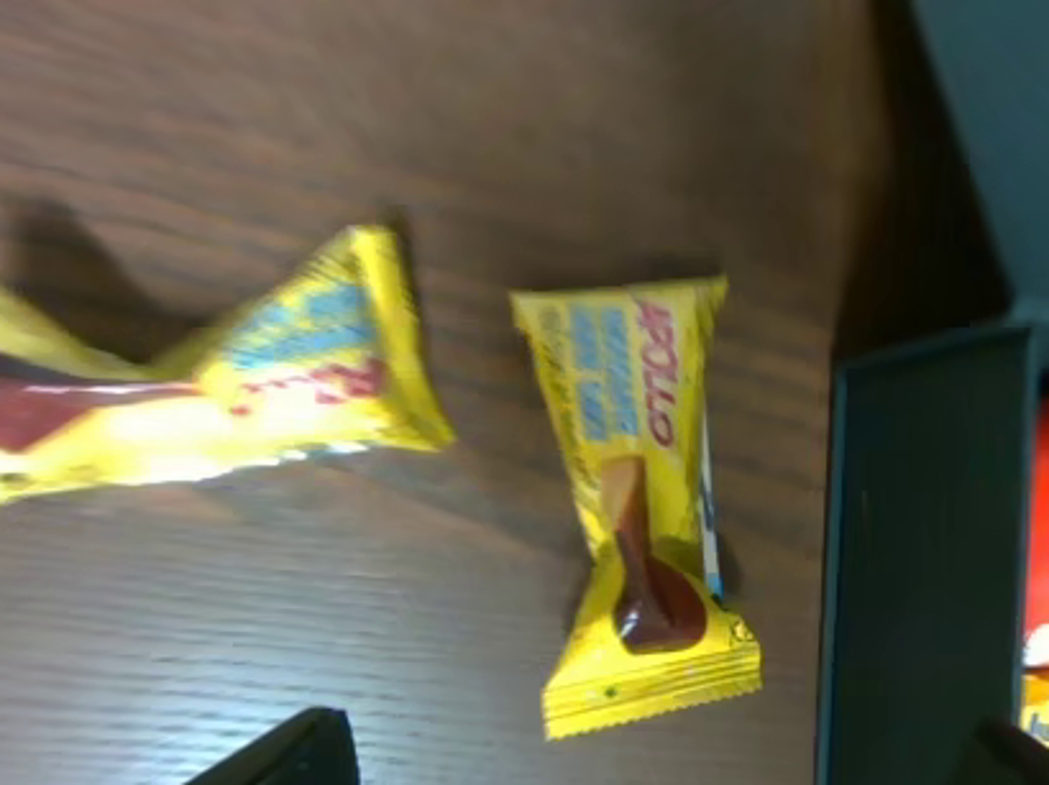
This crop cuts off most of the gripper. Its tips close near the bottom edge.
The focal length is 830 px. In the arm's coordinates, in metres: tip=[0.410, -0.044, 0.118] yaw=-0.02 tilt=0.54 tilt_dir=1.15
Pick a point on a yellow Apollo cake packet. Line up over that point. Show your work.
Yellow Apollo cake packet: pixel (37, 418)
Going straight down, the gripper lands at: (531, 606)
Gap right in the picture ≈ -0.102 m
Gap up in the picture ≈ 0.043 m
Picture right, in the arm's axes = (cos(yaw), sin(yaw)) = (cos(-0.02), sin(-0.02)) = (1.000, -0.020)
Picture up, in the arm's axes = (-sin(yaw), cos(yaw)) = (0.020, 1.000)
Move = gap right * picture right + gap up * picture up = -0.102 * (1.000, -0.020) + 0.043 * (0.020, 1.000) = (-0.101, 0.045) m
Target = tip + move = (0.410, -0.044) + (-0.101, 0.045) = (0.309, 0.001) m
Length of the move = sqrt((-0.101)^2 + 0.045^2) = 0.111 m
Lined up to begin with (within 0.02 m)? 0.111 >= 0.02, so no
